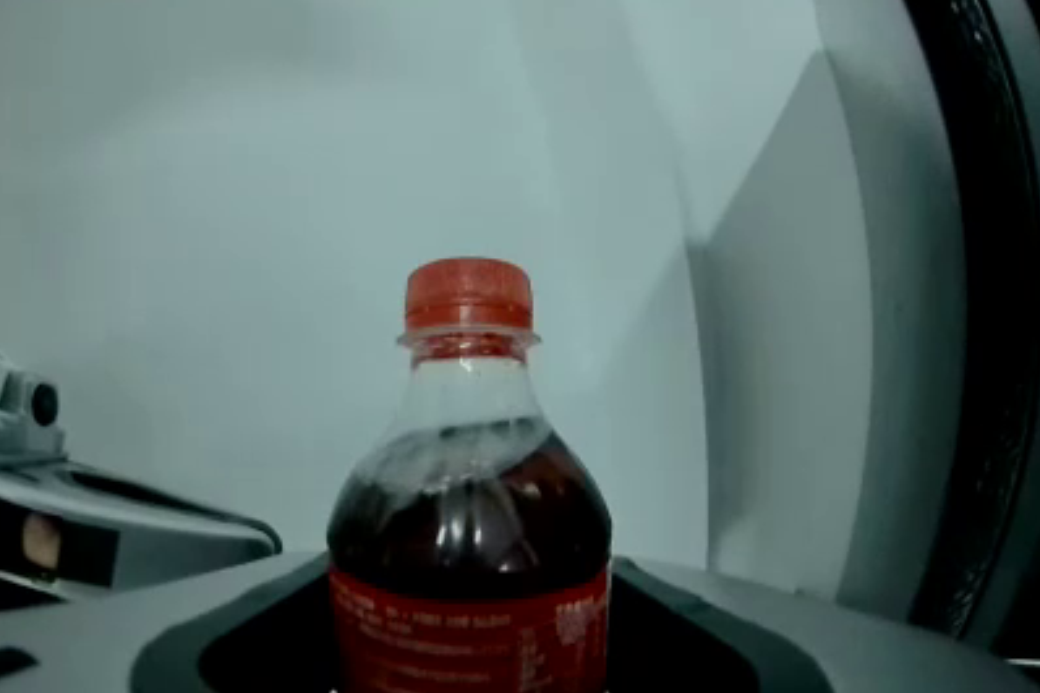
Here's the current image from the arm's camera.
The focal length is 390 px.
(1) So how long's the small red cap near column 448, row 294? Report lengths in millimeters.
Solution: It's 27 millimeters long.
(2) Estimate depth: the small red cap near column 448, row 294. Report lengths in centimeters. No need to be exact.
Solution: The depth is 8 centimeters.
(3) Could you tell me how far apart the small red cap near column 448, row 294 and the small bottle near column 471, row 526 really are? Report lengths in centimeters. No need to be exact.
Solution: It's about 4 centimeters.
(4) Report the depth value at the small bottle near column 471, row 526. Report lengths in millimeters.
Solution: Around 61 millimeters.
